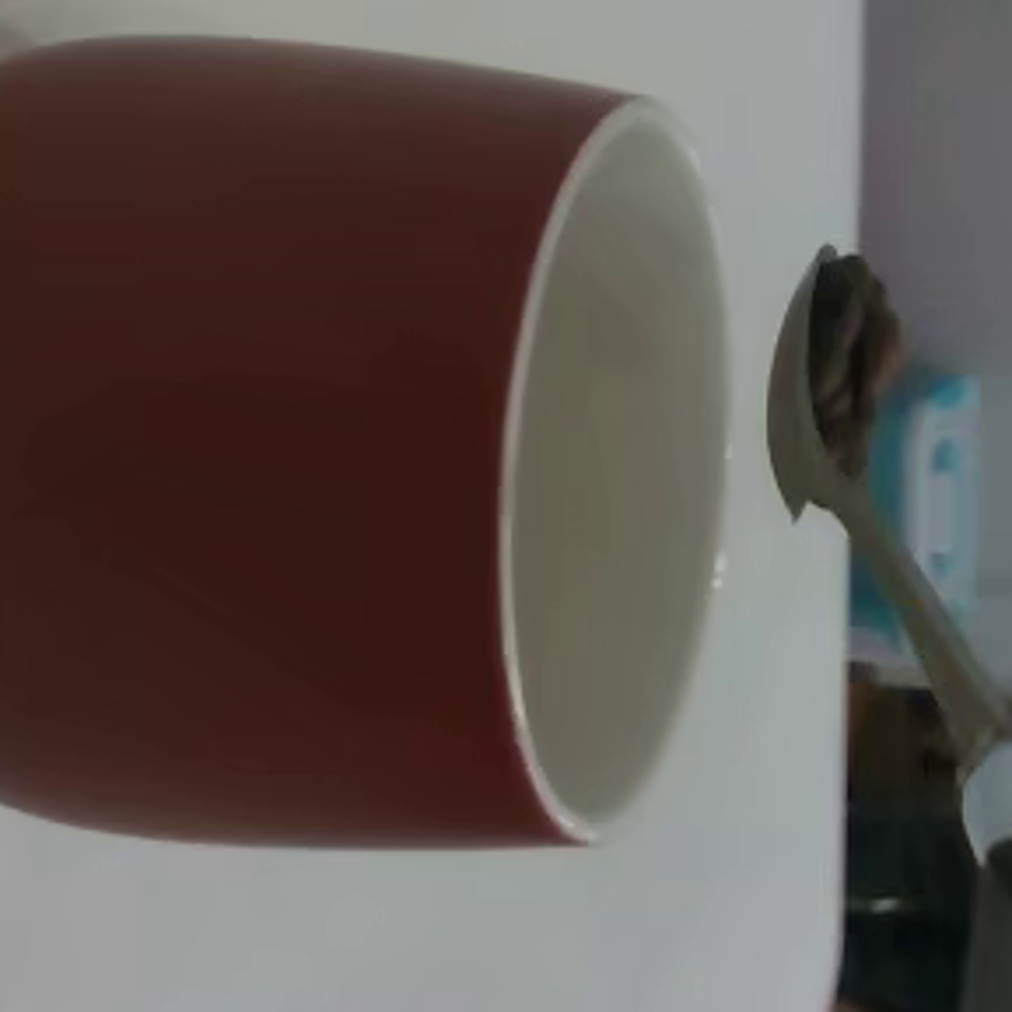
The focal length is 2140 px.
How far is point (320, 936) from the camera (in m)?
0.375
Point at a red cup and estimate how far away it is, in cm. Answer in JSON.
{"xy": [260, 407], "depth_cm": 20.4}
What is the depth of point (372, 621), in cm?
20.3
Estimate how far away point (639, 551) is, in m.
0.258
